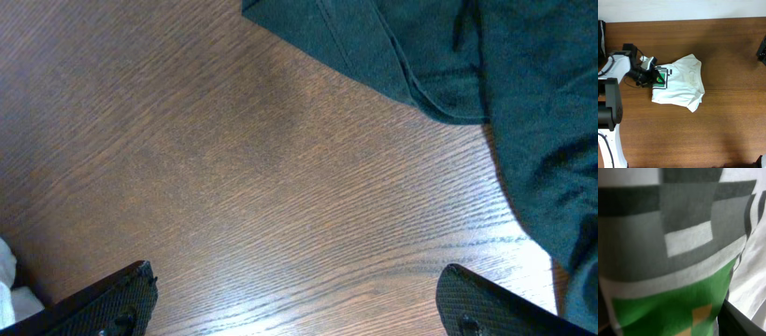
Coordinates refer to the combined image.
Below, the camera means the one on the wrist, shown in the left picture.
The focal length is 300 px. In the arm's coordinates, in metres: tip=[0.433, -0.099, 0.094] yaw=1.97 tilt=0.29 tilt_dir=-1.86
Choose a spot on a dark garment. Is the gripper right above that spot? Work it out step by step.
Dark garment: pixel (523, 111)
Going straight down, the gripper lands at: (334, 185)
Offset right in the picture ≈ 0.095 m
Offset up in the picture ≈ 0.048 m
Picture right, in the arm's axes = (cos(yaw), sin(yaw)) = (cos(1.97), sin(1.97)) = (-0.389, 0.921)
Picture up, in the arm's axes = (-sin(yaw), cos(yaw)) = (-0.921, -0.389)
Move = offset right · picture right + offset up · picture up = 0.095 · (-0.389, 0.921) + 0.048 · (-0.921, -0.389) = (-0.081, 0.069) m
New position = tip + move = (0.433, -0.099) + (-0.081, 0.069) = (0.352, -0.030) m
Length of the move = √((-0.081)² + 0.069²) = 0.106 m
Lined up (within 0.02 m)? 0.106 ≥ 0.02, so no
